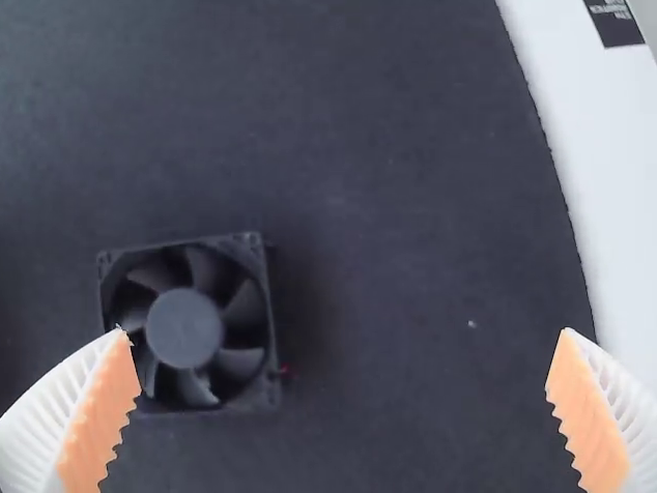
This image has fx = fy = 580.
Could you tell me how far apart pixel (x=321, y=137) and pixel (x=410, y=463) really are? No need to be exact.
I get 198 millimeters.
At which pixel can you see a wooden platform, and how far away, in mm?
I don't see any wooden platform in this image.
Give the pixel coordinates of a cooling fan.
(x=190, y=323)
